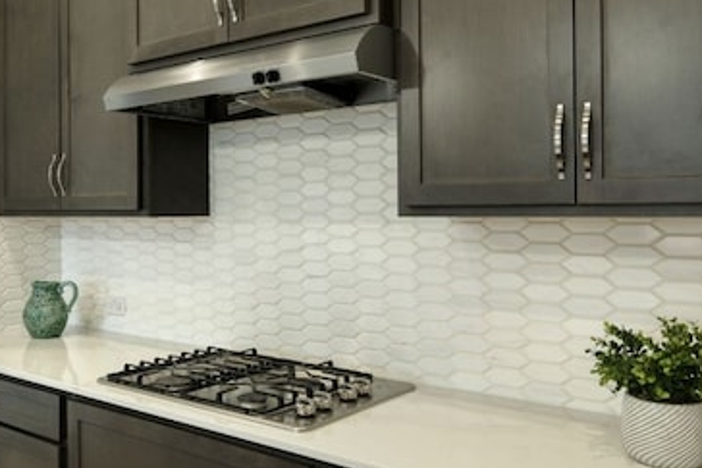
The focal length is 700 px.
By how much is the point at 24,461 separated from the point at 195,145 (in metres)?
1.21

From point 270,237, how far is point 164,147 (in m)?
0.49

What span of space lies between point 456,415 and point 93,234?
187 centimetres

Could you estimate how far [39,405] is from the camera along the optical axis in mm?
2115

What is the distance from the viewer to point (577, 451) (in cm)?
153

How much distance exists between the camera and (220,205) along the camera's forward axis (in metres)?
2.52

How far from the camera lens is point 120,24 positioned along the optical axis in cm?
237

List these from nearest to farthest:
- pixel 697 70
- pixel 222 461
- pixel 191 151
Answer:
pixel 697 70
pixel 222 461
pixel 191 151

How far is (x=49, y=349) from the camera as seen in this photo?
2.52 meters

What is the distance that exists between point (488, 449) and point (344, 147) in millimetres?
1034

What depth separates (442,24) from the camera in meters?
1.63

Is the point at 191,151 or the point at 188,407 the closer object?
the point at 188,407

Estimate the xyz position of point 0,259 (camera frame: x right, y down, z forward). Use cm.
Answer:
(-150, 11, 286)

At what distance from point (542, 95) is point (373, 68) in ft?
1.26

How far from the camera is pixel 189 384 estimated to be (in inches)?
75.8

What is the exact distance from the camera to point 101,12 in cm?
242

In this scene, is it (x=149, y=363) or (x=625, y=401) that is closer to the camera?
(x=625, y=401)

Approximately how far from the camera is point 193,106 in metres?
2.25

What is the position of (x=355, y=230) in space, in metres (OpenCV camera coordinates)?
(0.01, -0.01, 2.18)

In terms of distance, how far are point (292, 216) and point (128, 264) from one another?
2.96 feet

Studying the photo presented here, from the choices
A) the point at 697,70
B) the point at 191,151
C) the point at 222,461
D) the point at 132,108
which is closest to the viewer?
the point at 697,70

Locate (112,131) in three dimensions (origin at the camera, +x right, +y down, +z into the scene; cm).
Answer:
(-84, -36, 240)

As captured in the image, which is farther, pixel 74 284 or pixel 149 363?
pixel 74 284
